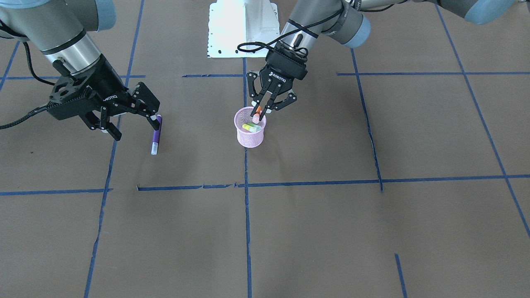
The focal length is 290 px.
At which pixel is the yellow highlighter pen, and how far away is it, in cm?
(252, 129), 79.2 cm
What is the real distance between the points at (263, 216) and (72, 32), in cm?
59.0
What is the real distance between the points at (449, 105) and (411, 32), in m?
0.34
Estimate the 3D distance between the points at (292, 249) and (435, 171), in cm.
50.8
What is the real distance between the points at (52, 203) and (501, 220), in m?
1.27
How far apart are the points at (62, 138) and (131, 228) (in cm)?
36.9
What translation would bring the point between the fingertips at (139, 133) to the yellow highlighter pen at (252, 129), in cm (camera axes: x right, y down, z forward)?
23.7, -2.0, 17.5
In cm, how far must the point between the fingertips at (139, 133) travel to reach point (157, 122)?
5.8
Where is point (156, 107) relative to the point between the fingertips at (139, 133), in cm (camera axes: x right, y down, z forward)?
5.8, -4.7, -5.6
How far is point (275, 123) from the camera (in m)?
0.92
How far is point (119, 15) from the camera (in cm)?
108.6
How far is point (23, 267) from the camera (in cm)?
72.2
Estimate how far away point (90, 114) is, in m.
0.57
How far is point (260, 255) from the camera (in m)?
0.76
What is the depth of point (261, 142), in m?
0.89
